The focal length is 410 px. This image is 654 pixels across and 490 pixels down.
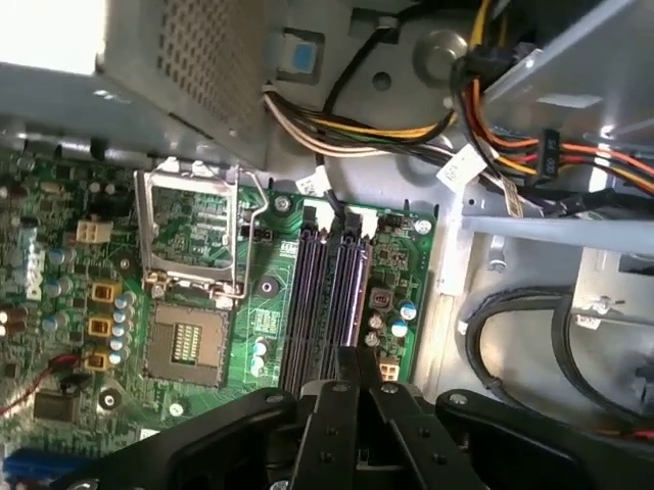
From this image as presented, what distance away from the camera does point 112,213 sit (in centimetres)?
20.2

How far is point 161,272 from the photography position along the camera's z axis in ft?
0.663

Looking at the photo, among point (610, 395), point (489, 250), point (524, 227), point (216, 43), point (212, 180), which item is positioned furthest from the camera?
point (610, 395)

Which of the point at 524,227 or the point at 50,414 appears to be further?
the point at 50,414

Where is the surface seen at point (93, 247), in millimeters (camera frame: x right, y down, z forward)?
(-120, -1, 206)

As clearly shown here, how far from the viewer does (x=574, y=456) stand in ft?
0.268

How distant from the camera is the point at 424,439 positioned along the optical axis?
0.086m

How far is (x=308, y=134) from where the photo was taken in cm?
19.4

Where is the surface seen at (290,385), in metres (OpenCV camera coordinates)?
(-0.019, 0.069, 0.206)

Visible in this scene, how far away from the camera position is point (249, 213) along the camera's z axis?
193 millimetres

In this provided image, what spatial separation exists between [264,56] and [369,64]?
0.061 meters

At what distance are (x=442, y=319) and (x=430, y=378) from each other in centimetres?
3.5

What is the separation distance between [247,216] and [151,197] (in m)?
0.044

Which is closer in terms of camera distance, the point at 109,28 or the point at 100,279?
the point at 109,28

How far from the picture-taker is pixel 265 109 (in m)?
0.191

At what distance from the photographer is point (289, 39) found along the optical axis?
205mm

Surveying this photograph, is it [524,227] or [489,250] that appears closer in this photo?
[524,227]

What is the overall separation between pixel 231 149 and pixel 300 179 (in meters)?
0.068

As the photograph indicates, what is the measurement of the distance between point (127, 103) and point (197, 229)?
0.131 metres

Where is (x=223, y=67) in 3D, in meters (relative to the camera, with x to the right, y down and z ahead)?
(-0.031, -0.055, 0.120)

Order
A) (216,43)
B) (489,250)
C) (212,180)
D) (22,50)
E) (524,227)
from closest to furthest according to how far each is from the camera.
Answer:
(22,50)
(216,43)
(524,227)
(212,180)
(489,250)

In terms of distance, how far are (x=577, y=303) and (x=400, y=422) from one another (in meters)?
0.111

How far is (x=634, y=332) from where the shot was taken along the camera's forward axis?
0.223 meters
